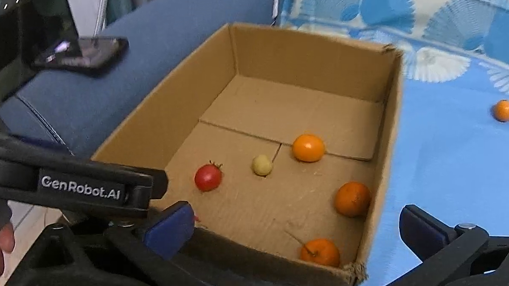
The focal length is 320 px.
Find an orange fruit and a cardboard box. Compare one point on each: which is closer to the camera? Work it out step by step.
Orange fruit: at (353, 197), depth ≈ 33.4 cm
Cardboard box: at (254, 88), depth ≈ 53.2 cm
Comparison: 33.4 < 53.2
Closer to the camera: orange fruit
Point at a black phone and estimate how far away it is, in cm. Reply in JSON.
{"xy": [88, 56], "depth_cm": 35.8}
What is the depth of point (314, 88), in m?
0.529
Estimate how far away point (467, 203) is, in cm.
38.7
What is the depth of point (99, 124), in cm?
33.7
